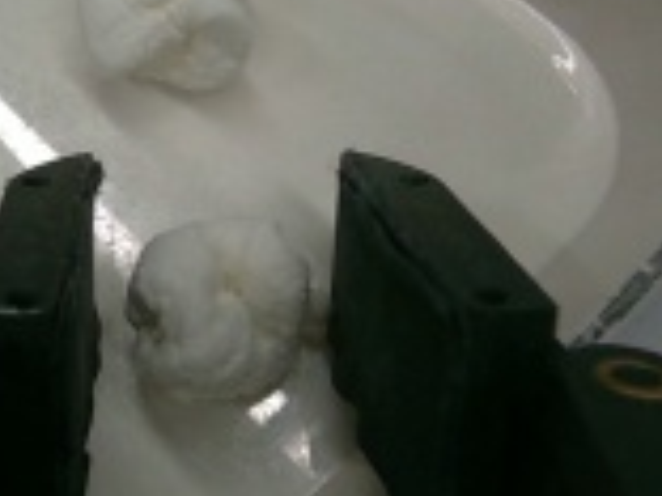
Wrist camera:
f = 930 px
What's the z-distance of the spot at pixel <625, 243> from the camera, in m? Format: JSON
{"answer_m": 0.110}
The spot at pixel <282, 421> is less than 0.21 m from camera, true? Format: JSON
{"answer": true}
